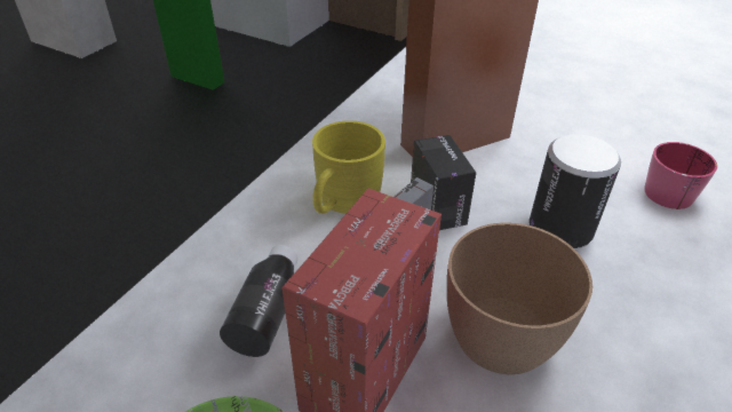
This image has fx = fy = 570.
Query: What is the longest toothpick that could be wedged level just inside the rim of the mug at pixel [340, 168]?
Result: ~7.6cm
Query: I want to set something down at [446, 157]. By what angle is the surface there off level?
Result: ~0°
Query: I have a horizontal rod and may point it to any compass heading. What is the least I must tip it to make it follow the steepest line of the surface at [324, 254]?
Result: ~0°
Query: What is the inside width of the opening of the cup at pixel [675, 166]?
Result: ~6.6cm
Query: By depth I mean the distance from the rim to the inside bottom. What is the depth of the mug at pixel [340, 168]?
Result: ~7.2cm
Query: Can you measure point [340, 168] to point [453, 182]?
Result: ~12.5cm
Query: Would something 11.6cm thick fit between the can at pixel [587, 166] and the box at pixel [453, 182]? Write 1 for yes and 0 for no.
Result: 0
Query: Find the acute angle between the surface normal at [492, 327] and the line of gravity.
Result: ~89°
